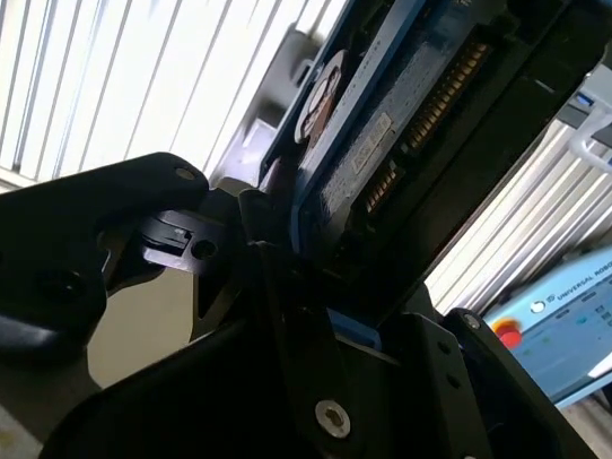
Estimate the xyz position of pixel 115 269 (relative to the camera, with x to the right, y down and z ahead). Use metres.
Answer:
(-0.041, 0.009, 0.096)

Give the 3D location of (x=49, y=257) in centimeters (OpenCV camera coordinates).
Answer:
(-4.2, 0.5, 7.2)

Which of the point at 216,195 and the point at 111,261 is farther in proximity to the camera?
the point at 216,195

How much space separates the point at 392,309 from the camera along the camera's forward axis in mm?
109

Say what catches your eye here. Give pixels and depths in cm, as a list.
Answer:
- disk [385, 145]: 10.0 cm
- pendant [587, 314]: 55.6 cm

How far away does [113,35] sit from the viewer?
0.41 m

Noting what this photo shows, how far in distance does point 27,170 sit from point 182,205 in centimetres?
47.1

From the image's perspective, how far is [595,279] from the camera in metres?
0.52

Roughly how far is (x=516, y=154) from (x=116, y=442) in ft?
0.28

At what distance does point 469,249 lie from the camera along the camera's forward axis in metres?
0.54

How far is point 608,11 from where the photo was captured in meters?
0.08

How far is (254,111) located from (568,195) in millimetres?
358

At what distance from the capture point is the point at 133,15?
1.312 ft

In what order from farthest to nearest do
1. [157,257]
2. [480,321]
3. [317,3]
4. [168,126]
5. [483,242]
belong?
1. [483,242]
2. [168,126]
3. [317,3]
4. [480,321]
5. [157,257]

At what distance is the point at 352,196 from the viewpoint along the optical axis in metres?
0.10

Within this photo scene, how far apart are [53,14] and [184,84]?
0.422ft

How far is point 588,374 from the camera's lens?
61.3 centimetres

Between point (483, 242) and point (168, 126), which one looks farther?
point (483, 242)
